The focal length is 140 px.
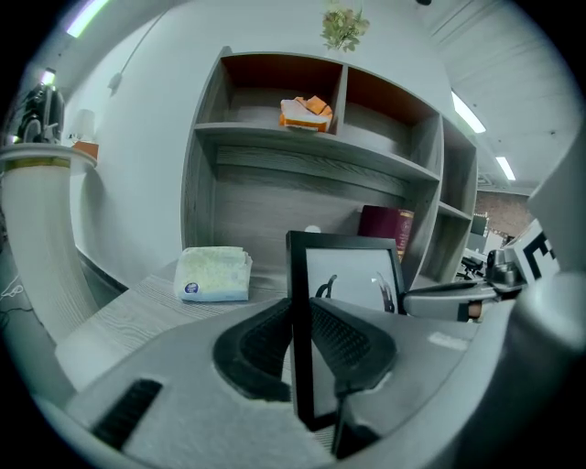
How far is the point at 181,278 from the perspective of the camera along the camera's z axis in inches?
7.89

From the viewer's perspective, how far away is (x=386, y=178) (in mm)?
359

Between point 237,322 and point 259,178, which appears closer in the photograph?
point 237,322

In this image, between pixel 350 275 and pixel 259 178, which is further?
pixel 259 178

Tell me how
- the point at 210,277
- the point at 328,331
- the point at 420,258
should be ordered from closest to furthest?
the point at 328,331, the point at 210,277, the point at 420,258

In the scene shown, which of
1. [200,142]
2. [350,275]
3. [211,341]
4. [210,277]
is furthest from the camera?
[200,142]

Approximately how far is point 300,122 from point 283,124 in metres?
0.041

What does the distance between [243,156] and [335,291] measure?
387 millimetres

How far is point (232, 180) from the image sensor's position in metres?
0.362

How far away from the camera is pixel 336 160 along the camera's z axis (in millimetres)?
344

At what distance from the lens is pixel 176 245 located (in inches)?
11.27

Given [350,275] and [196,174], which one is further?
[196,174]

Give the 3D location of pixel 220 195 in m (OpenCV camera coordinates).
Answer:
(-0.225, -0.108, 0.370)

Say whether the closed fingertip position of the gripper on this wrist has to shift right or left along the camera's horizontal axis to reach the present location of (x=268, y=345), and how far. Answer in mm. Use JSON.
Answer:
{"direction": "left", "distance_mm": 26}

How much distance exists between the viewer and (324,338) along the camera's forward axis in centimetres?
9.1

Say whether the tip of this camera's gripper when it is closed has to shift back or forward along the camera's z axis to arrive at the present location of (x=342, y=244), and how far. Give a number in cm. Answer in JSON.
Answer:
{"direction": "forward", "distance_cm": 3.1}

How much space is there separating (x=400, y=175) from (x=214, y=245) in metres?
0.602

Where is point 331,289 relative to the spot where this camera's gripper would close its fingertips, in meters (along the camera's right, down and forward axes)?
(0.026, 0.003, 0.017)

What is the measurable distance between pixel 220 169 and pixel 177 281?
12.35 inches

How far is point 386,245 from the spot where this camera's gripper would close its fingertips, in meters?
0.123

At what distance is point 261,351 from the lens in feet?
0.210

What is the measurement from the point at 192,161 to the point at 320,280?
1.124 feet

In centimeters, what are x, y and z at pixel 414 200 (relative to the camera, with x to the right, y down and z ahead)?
(36.5, -10.0, 34.8)

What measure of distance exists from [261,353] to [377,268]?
0.146m

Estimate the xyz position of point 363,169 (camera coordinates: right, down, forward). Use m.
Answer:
(0.188, -0.177, 0.352)

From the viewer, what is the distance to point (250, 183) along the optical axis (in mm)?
367

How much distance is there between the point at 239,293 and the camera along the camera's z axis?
0.231 meters
